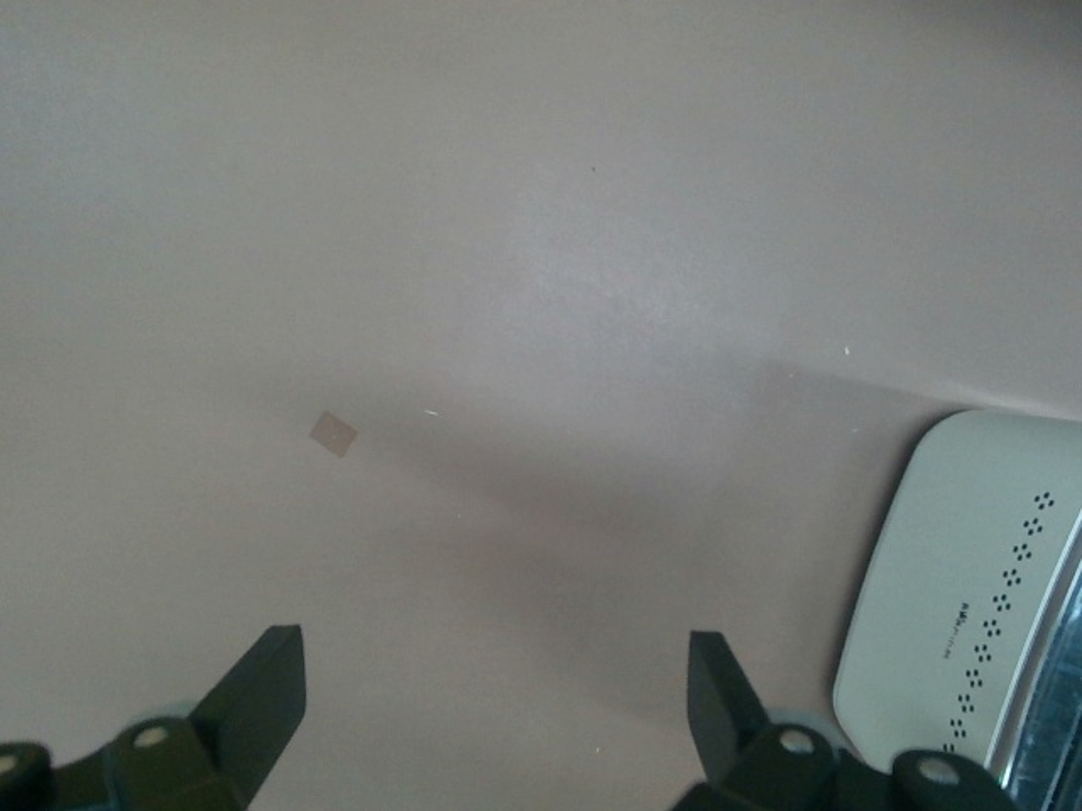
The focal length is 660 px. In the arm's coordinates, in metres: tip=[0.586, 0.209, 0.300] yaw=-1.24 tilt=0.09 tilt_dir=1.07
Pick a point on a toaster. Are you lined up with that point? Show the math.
Toaster: pixel (971, 609)
Where the gripper would land: (551, 469)
Offset right in the picture ≈ 0.220 m
Offset up in the picture ≈ -0.055 m
Picture right, in the arm's axes = (cos(yaw), sin(yaw)) = (cos(-1.24), sin(-1.24)) = (0.325, -0.946)
Picture up, in the arm's axes = (-sin(yaw), cos(yaw)) = (0.946, 0.325)
Move = offset right * picture right + offset up * picture up = 0.220 * (0.325, -0.946) + (-0.055) * (0.946, 0.325) = (0.019, -0.226) m
Target = tip + move = (0.586, 0.209) + (0.019, -0.226) = (0.605, -0.017) m
Distance to move = sqrt(0.019^2 + (-0.226)^2) = 0.227 m
Lined up (within 0.02 m)? 0.227 >= 0.02, so no
